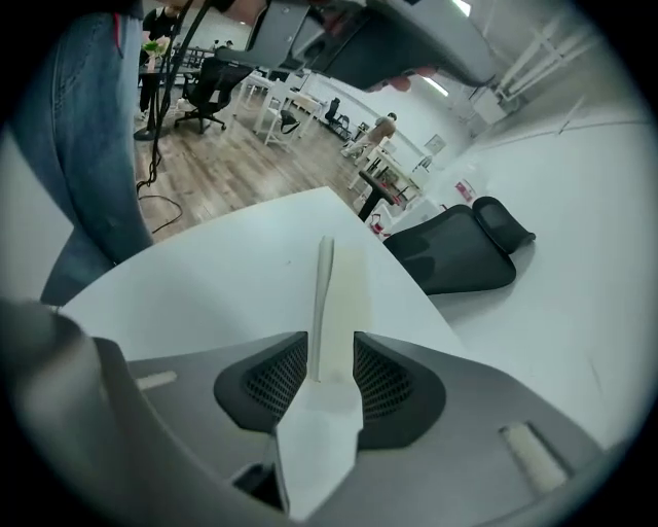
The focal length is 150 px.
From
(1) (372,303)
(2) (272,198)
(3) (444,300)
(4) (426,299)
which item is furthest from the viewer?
(2) (272,198)

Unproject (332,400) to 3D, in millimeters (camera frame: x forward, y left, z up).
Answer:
(117, -3, -136)

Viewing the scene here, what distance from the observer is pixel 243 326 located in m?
0.111

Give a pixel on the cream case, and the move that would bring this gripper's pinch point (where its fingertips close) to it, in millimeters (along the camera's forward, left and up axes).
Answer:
(343, 272), offset (103, -27, 34)

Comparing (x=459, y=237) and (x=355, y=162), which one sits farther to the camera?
(x=355, y=162)

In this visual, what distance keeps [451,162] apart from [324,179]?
4.190 metres

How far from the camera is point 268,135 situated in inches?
68.07

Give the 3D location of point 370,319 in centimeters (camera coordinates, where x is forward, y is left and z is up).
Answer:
(19.4, -5.5, -8.1)

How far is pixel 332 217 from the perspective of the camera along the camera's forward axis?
261 mm

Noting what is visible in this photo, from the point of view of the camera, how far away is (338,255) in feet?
0.721

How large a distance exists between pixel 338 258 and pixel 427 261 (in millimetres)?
575

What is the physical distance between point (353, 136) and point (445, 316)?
5.630m

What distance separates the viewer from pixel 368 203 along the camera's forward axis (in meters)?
0.819

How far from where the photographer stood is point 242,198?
3.838ft

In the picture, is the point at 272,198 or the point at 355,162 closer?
the point at 272,198

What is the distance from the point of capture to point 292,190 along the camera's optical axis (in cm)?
158.8

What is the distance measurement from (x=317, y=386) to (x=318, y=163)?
2.815 metres

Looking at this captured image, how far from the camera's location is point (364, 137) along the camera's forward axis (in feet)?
10.565
